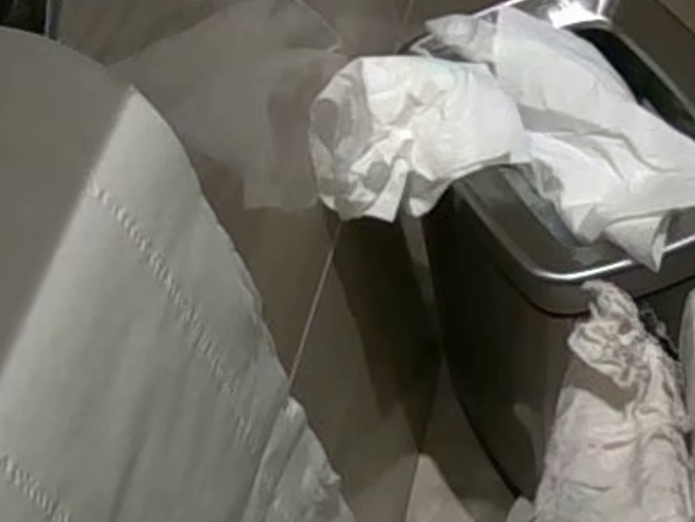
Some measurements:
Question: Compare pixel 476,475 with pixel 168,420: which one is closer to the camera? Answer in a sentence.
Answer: Between pixel 476,475 and pixel 168,420, the one more in the foreground is pixel 168,420.

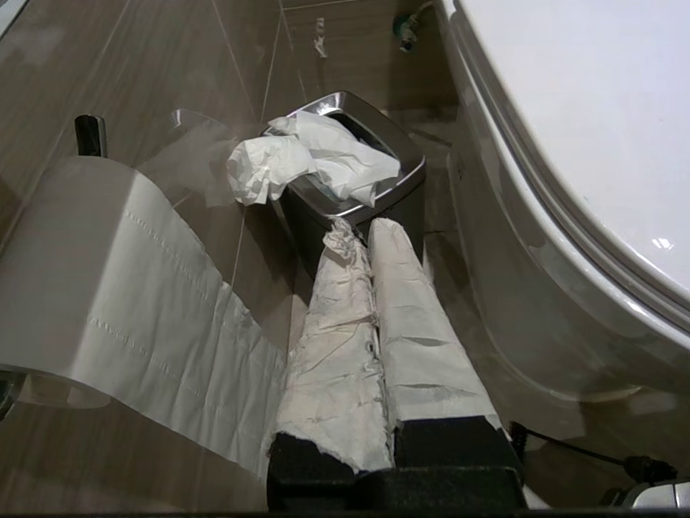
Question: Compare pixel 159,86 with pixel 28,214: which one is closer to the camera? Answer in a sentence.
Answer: Between pixel 159,86 and pixel 28,214, the one more in the foreground is pixel 28,214.

